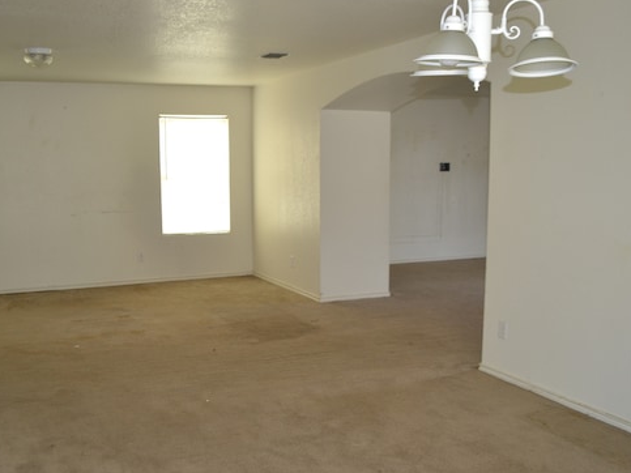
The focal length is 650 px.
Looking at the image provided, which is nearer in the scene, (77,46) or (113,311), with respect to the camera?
(77,46)

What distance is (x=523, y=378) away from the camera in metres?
4.24

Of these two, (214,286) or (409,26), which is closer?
(409,26)

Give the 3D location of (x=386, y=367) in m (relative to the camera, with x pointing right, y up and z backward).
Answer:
(0.50, -0.93, -4.59)

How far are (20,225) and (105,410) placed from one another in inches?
167

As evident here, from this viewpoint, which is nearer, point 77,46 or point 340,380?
point 340,380

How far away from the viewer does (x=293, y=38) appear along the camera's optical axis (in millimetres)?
4963

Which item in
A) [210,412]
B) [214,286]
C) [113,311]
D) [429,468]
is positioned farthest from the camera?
[214,286]

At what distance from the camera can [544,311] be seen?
13.3 ft

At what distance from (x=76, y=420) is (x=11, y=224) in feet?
14.1

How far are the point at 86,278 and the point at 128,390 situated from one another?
12.5 feet

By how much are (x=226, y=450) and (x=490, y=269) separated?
7.23 feet

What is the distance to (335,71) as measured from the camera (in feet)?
20.2

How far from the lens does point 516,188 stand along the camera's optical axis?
13.9ft

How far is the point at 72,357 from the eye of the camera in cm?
478

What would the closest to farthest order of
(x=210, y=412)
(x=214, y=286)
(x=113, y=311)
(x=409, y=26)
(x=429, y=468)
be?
(x=429, y=468) < (x=210, y=412) < (x=409, y=26) < (x=113, y=311) < (x=214, y=286)

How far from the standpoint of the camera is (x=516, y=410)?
3.82 meters

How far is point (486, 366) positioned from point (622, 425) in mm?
1085

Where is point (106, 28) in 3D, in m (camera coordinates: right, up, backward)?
(-1.44, 1.44, -4.44)

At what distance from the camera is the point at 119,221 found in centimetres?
766

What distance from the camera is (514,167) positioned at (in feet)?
13.9

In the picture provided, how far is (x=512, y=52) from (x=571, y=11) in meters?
0.46

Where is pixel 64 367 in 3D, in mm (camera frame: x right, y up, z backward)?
(-1794, -939, -4534)
